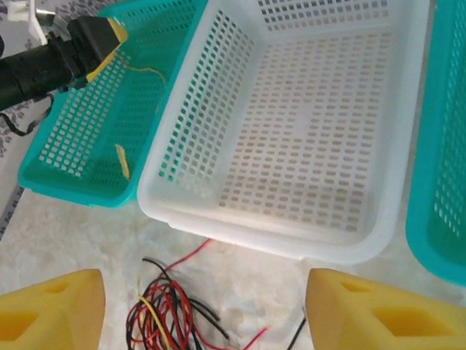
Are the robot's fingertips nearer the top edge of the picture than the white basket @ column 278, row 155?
no

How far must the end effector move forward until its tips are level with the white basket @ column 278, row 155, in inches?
13.1

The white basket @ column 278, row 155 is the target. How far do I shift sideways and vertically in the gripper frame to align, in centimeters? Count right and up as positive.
(9.4, -13.0)

